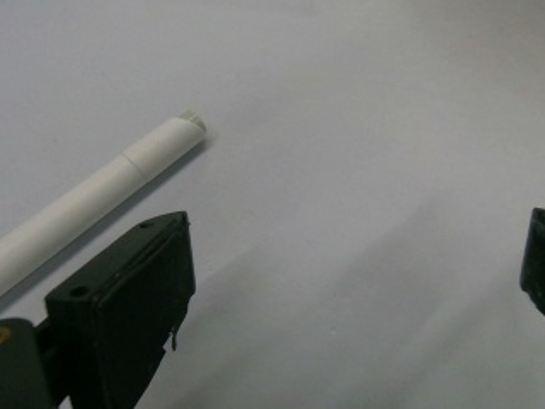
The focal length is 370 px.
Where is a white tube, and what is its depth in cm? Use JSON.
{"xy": [11, 259], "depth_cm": 10.5}
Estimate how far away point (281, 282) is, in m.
0.118
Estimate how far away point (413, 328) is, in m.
0.114
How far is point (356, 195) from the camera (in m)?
0.135
